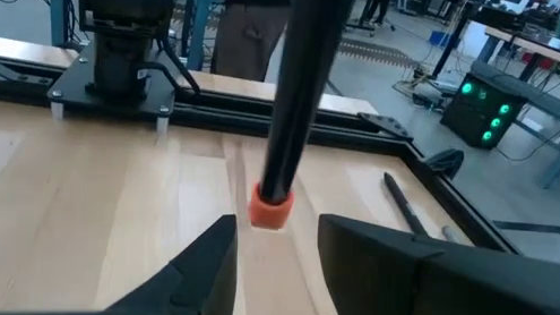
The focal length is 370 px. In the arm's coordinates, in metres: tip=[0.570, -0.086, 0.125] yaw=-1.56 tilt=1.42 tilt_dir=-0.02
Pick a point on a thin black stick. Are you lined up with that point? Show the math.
Thin black stick: at (298, 79)
Spot straight below the gripper: below the picture
Gap right in the picture ≈ -0.014 m
Gap up in the picture ≈ -0.025 m, after correcting for the viewing angle (in raw pixels, the point is above the landing spot)
Picture right, in the arm's axes = (cos(yaw), sin(yaw)) = (cos(-1.56), sin(-1.56)) = (0.011, -1.000)
Picture up, in the arm's axes = (-sin(yaw), cos(yaw)) = (1.000, 0.011)
Move = gap right × picture right + gap up × picture up = -0.014 × (0.011, -1.000) + (-0.025) × (1.000, 0.011) = (-0.025, 0.014) m
New position = tip + move = (0.570, -0.086) + (-0.025, 0.014) = (0.545, -0.072) m
Distance to move = √((-0.025)² + 0.014²) = 0.029 m
Lined up (within 0.02 m)? 0.029 ≥ 0.02, so no
